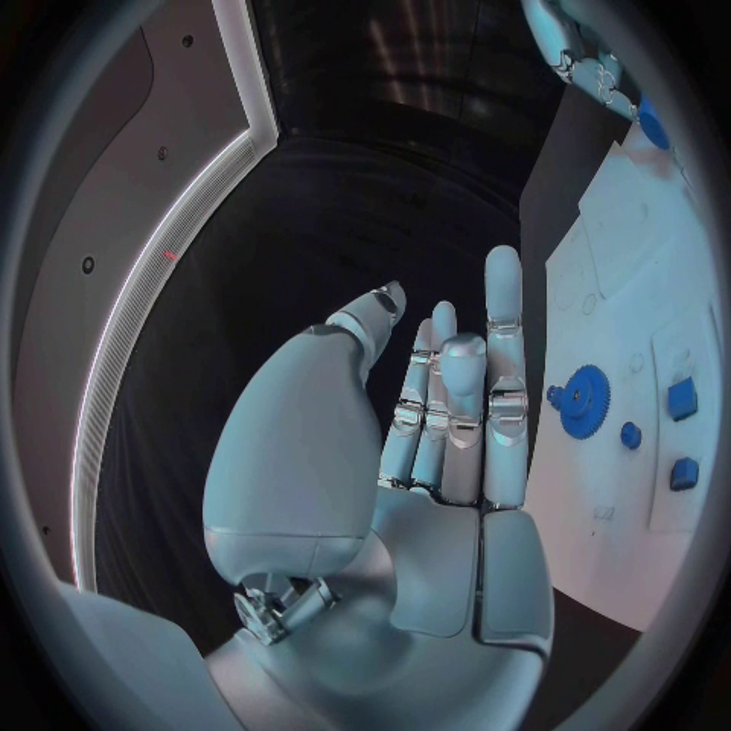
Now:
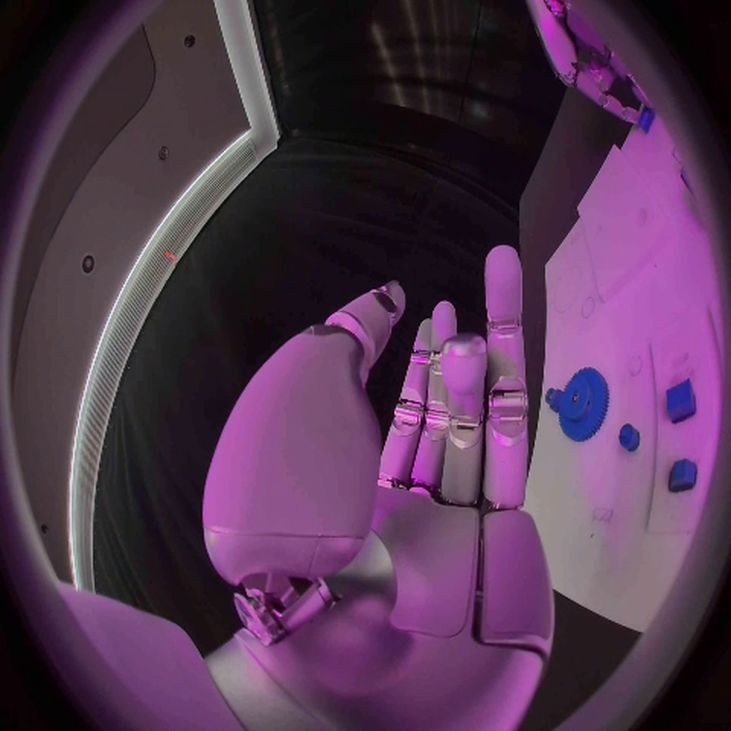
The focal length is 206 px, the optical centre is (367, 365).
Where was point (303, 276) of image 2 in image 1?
[303, 275]
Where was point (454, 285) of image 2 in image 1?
[454, 283]
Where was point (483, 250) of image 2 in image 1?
[483, 249]
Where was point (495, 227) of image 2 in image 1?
[495, 225]
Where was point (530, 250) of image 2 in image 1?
[531, 247]
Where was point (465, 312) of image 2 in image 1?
[465, 311]
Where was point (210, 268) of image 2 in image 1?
[210, 268]
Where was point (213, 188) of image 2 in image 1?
[213, 188]
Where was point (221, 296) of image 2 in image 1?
[221, 296]
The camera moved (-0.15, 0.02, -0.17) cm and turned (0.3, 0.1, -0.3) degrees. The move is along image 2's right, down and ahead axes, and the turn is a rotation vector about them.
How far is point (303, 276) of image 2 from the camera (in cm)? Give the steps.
Match in image 1: (303, 275)
Lens distortion: too large to triangulate
Estimated depth ~ 73.4 cm
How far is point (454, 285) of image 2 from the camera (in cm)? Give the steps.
Match in image 1: (454, 283)
Lens distortion: too large to triangulate
Estimated depth ~ 67.5 cm
